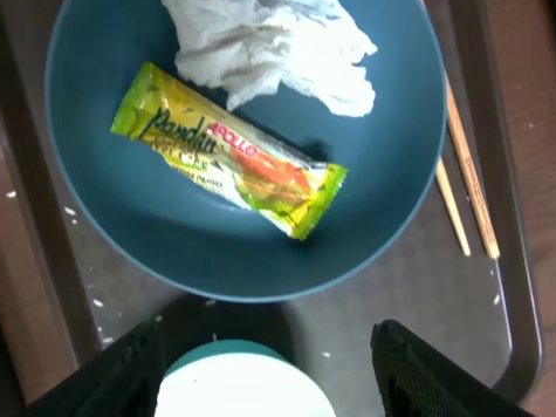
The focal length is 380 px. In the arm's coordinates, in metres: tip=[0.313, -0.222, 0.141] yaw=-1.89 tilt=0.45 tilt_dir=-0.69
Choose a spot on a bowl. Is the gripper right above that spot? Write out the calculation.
Bowl: at (206, 245)
Where the gripper would land: (226, 257)
Offset right in the image ≈ -0.011 m
Offset up in the image ≈ 0.006 m
Image right, in the arm's axes = (cos(yaw), sin(yaw)) = (cos(-1.89), sin(-1.89)) = (-0.314, -0.949)
Image up, in the arm's axes = (-sin(yaw), cos(yaw)) = (0.949, -0.314)
Move = offset right · image right + offset up · image up = -0.011 · (-0.314, -0.949) + 0.006 · (0.949, -0.314) = (0.009, 0.009) m
Goal = tip + move = (0.313, -0.222) + (0.009, 0.009) = (0.322, -0.213) m
Length of the move = √(0.009² + 0.009²) = 0.013 m
Lined up (within 0.02 m)? 0.013 < 0.02, so yes
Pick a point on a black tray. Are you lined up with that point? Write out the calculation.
Black tray: at (461, 298)
Where the gripper would land: (226, 257)
Offset right in the image ≈ 0.166 m
Offset up in the image ≈ -0.036 m
Image right, in the arm's axes = (cos(yaw), sin(yaw)) = (cos(-1.89), sin(-1.89)) = (-0.314, -0.949)
Image up, in the arm's axes = (-sin(yaw), cos(yaw)) = (0.949, -0.314)
Move = offset right · image right + offset up · image up = 0.166 · (-0.314, -0.949) + (-0.036) · (0.949, -0.314) = (-0.086, -0.146) m
Goal = tip + move = (0.313, -0.222) + (-0.086, -0.146) = (0.227, -0.368) m
Length of the move = √((-0.086)² + (-0.146)²) = 0.169 m
Lined up (within 0.02 m)? 0.169 ≥ 0.02, so no
